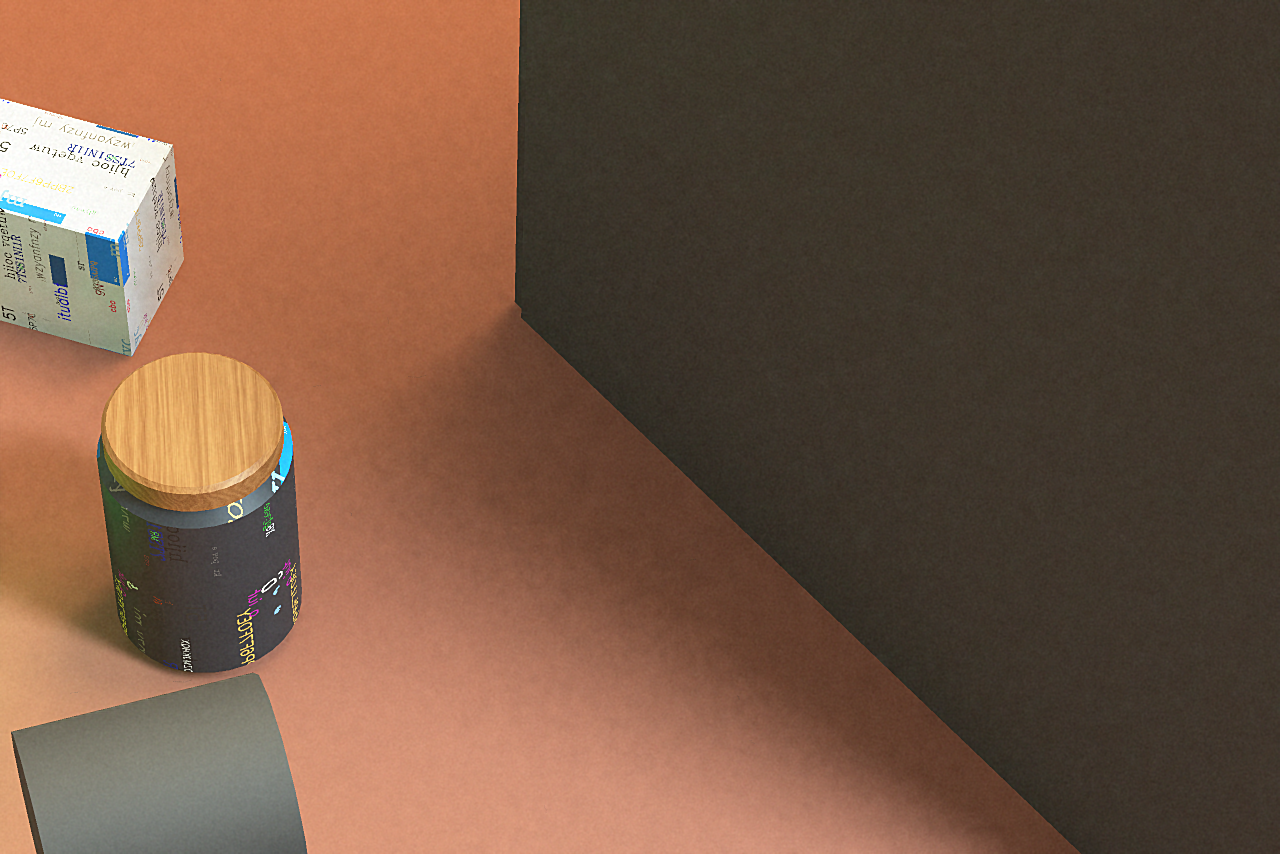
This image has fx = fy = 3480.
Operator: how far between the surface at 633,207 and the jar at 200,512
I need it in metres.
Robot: ~0.22 meters.
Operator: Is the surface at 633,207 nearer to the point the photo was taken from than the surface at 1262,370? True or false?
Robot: False.
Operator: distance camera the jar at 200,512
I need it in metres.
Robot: ~1.36 meters.
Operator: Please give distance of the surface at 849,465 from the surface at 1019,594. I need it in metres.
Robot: ~0.10 meters.
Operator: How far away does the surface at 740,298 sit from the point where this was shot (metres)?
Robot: ~1.39 meters.
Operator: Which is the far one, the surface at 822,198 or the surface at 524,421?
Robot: The surface at 524,421.
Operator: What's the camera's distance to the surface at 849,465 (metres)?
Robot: ~1.39 meters.
